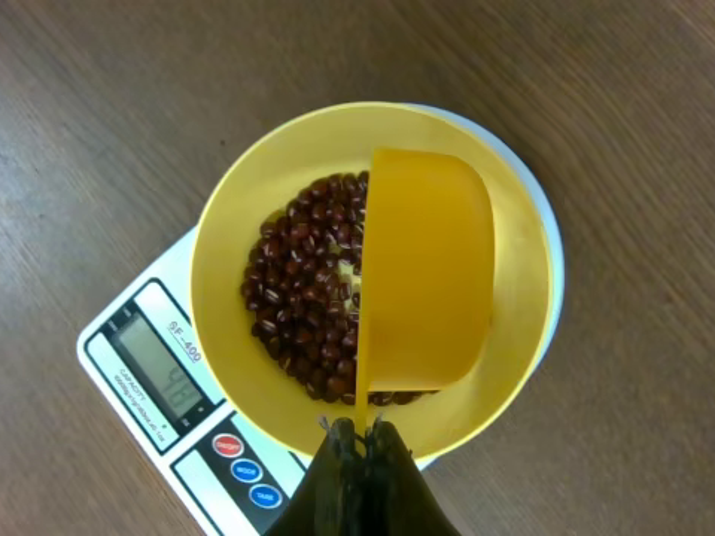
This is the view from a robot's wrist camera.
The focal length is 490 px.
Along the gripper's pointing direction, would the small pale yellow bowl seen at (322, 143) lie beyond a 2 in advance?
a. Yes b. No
a

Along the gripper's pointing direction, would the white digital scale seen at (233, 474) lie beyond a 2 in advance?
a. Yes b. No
a

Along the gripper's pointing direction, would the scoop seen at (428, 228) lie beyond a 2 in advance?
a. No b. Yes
a

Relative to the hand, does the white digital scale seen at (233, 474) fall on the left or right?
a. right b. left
b

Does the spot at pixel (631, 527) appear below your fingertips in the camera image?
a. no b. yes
b

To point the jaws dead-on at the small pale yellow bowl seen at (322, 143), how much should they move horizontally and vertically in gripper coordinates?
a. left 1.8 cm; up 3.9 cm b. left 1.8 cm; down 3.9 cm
a

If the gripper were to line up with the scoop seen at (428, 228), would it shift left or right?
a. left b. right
b

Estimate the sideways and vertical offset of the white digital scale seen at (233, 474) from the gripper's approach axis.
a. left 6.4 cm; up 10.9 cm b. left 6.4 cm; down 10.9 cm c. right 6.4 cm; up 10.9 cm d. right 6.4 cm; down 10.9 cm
b

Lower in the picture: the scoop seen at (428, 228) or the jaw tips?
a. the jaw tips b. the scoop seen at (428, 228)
a

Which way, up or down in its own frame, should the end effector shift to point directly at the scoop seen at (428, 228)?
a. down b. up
b

